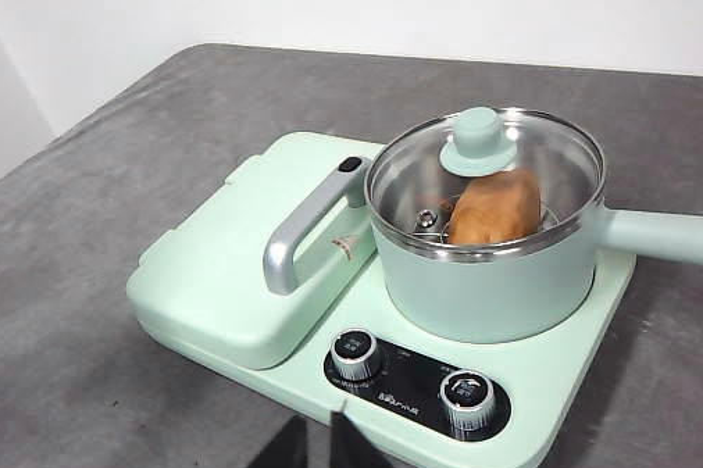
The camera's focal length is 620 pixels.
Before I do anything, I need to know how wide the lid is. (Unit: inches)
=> 3.9 inches
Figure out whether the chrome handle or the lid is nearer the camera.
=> the lid
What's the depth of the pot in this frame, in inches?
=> 15.3 inches
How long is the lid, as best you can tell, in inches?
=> 6.0 inches
